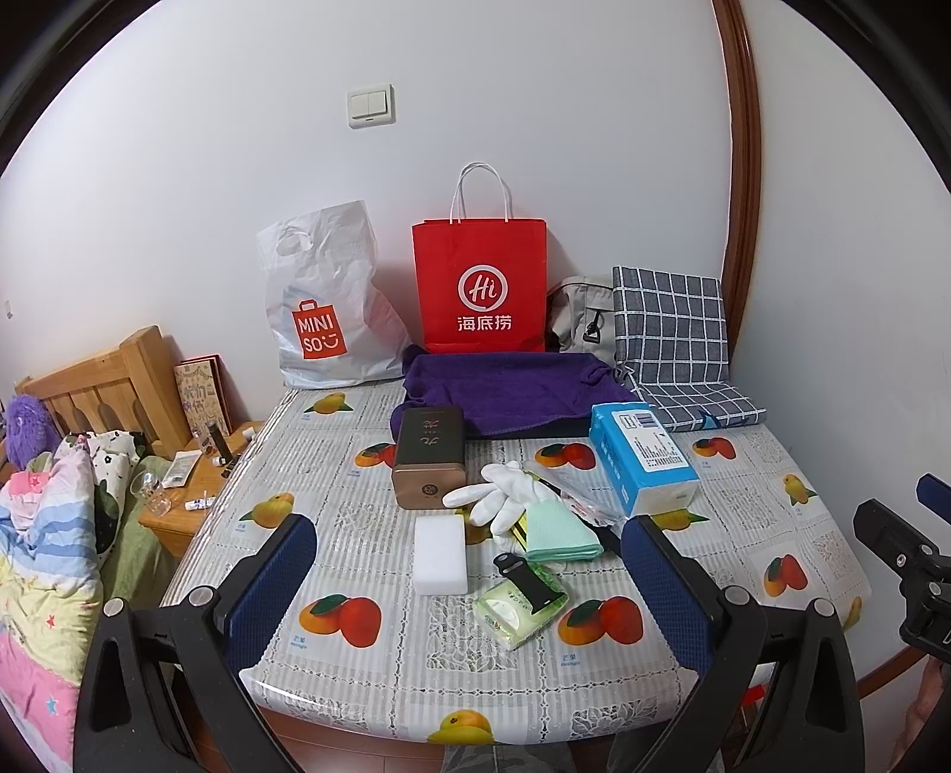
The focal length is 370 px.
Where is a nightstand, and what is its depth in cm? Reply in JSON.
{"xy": [176, 527], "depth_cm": 57.1}
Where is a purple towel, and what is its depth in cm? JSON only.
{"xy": [506, 393], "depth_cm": 61.4}
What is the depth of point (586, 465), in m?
0.47
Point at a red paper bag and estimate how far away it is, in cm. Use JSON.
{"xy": [480, 272], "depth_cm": 59.7}
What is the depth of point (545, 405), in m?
0.58
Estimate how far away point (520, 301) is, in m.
0.63
